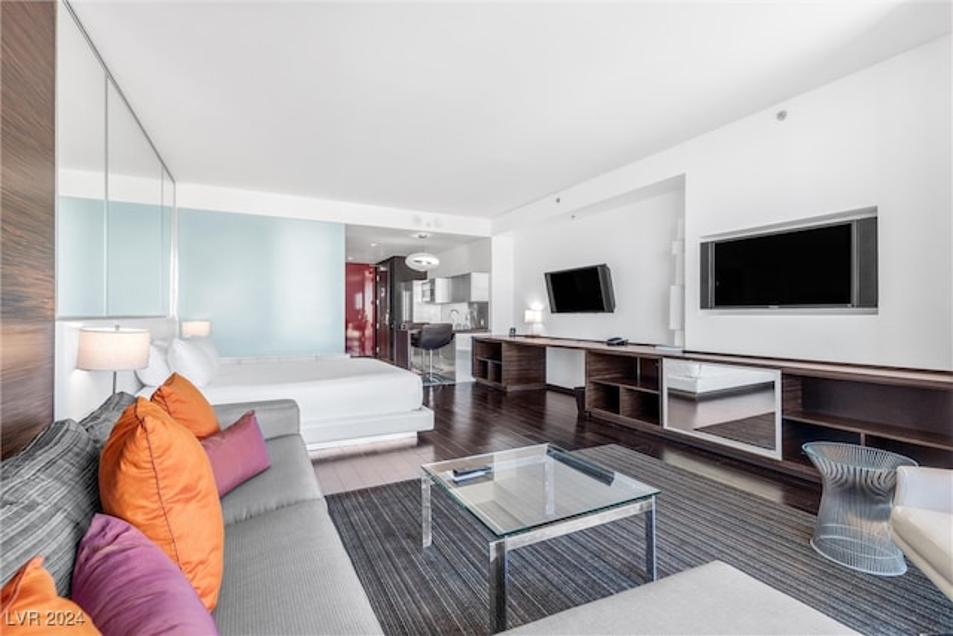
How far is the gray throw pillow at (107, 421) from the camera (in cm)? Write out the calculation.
Opposite edges: (131, 394), (94, 446)
Actual size ≈ 21.9 cm
Apparent size = √((131 − 94)² + (446 − 394)²) = 64 px
Focal length ≈ 430 px
Distance = focal length × actual size / apparent size = 430 × 21.9 / 64 = 147.1 cm
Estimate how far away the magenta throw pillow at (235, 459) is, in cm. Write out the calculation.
Opposite edges: (252, 410), (221, 497)
Actual size ≈ 38.2 cm
Apparent size = √((252 − 221)² + (497 − 410)²) = 92 px
Distance = focal length × actual size / apparent size = 430 × 38.2 / 92 = 178.5 cm
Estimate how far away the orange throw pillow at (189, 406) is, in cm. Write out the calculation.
Opposite edges: (161, 384), (219, 431)
Actual size ≈ 32.0 cm
Apparent size = √((219 − 161)² + (431 − 384)²) = 75 px
Distance = focal length × actual size / apparent size = 430 × 32.0 / 75 = 183.5 cm
